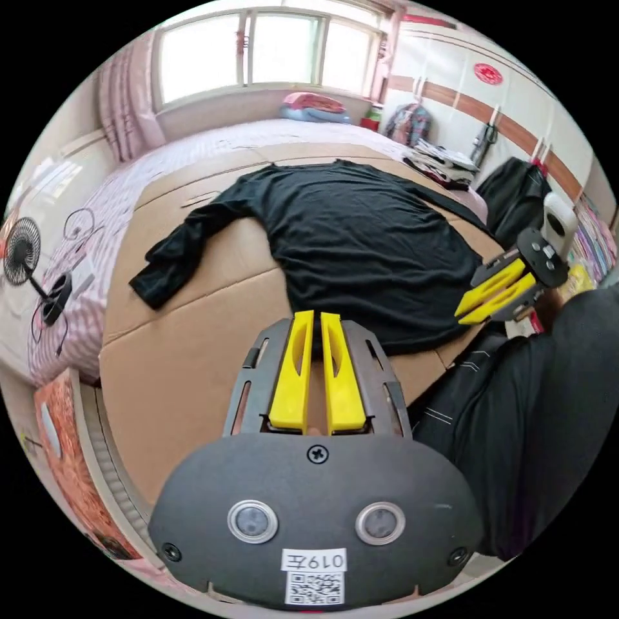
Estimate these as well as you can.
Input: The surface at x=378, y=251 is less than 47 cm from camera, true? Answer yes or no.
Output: yes
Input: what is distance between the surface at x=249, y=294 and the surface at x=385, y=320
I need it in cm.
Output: about 23.8 cm
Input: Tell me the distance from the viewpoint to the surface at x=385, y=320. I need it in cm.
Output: about 29.8 cm
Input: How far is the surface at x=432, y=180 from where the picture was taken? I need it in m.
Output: about 0.727 m
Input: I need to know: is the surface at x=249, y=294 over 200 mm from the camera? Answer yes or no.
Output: yes
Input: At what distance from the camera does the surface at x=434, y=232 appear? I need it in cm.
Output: about 43.1 cm
